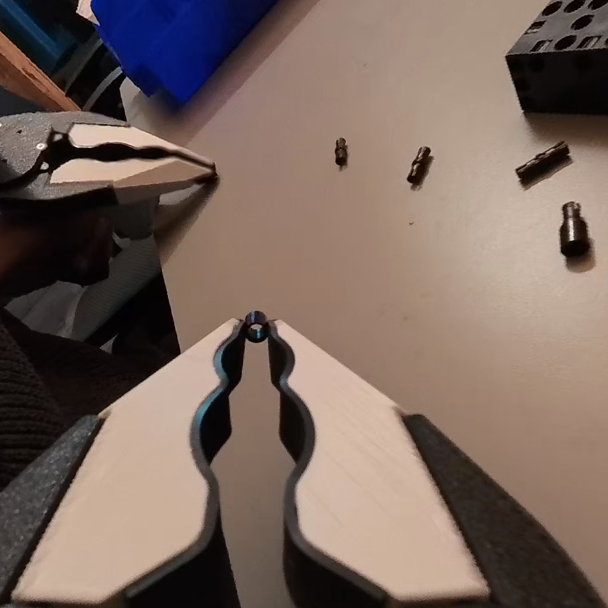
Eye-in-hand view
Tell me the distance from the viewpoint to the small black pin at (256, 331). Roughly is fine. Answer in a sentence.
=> I'd say 14 centimetres.
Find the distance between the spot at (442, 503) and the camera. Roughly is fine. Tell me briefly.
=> Approximately 8 centimetres.
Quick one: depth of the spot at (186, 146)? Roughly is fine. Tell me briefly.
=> Depth: 41 centimetres.
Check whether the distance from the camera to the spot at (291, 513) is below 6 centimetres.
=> No.
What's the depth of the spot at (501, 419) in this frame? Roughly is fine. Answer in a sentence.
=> Its depth is about 14 centimetres.
